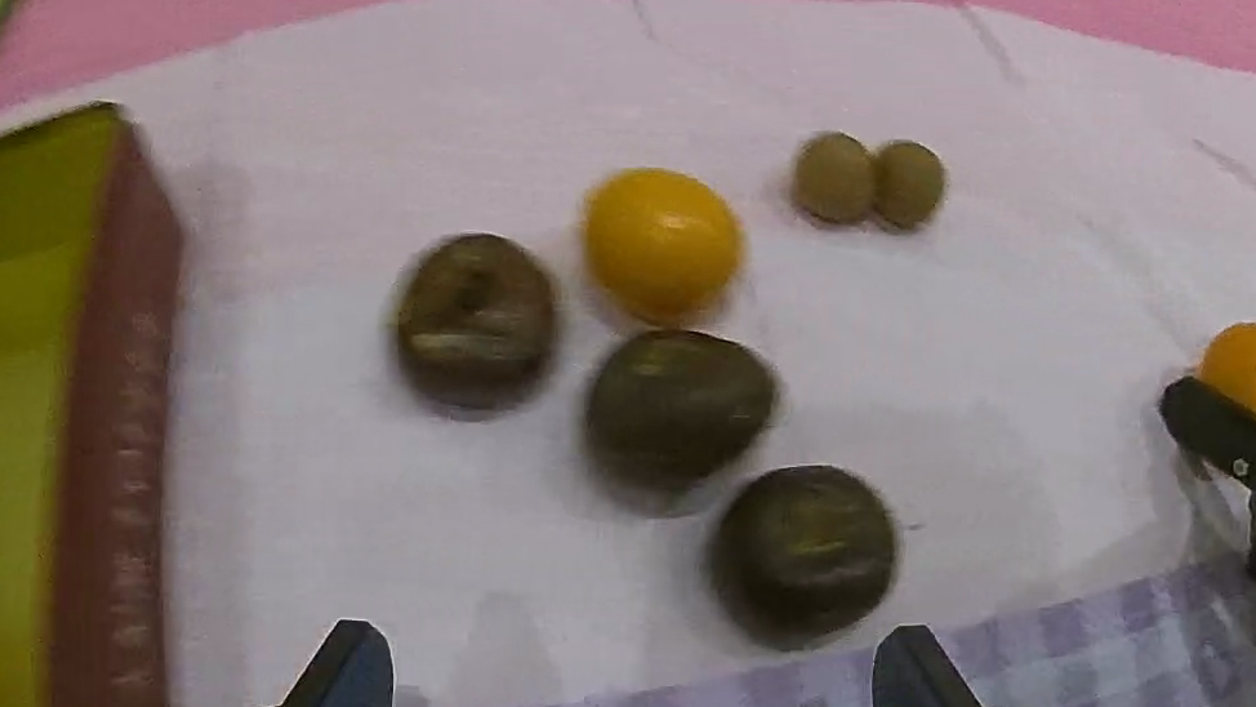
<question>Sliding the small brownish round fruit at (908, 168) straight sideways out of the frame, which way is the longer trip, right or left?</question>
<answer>Left.</answer>
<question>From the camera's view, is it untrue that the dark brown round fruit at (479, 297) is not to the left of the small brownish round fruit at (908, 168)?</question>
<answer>Yes.</answer>
